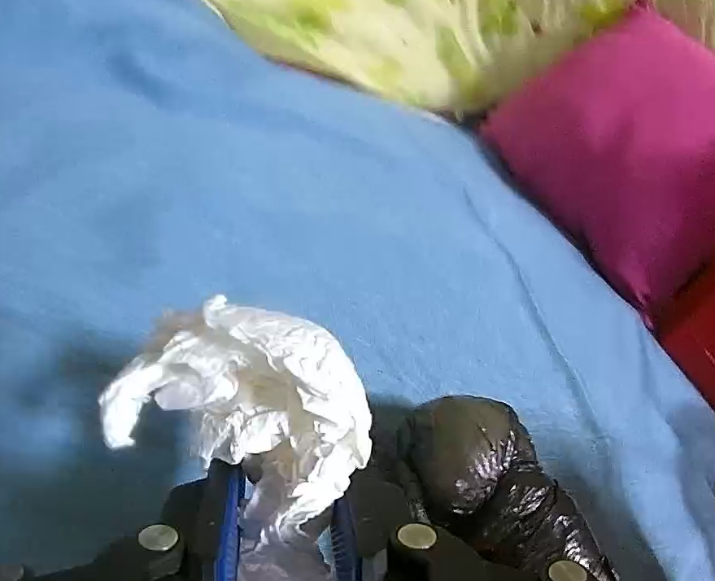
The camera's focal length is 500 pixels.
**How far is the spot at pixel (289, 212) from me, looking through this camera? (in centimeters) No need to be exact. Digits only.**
31

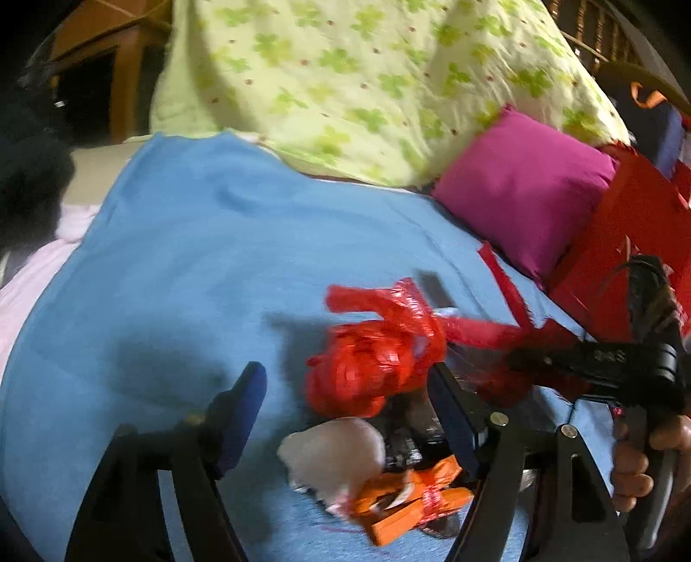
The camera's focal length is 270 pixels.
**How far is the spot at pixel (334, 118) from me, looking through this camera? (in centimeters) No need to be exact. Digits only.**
63

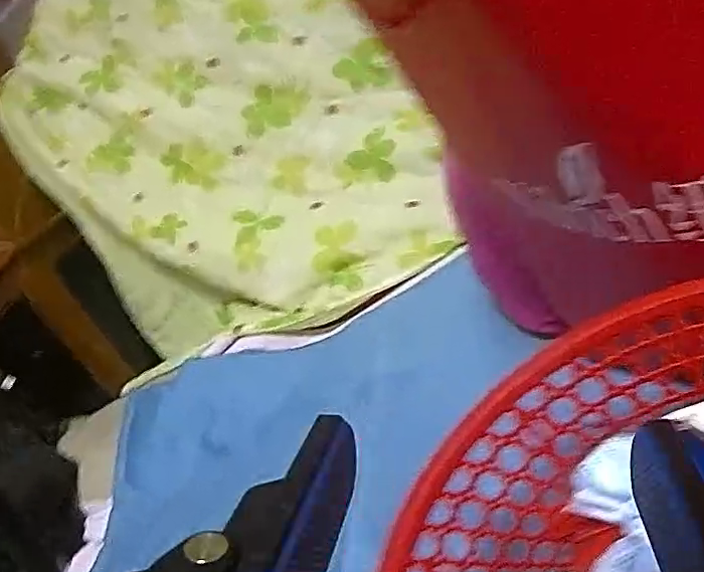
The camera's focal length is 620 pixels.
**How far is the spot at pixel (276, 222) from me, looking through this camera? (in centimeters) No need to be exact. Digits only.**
111

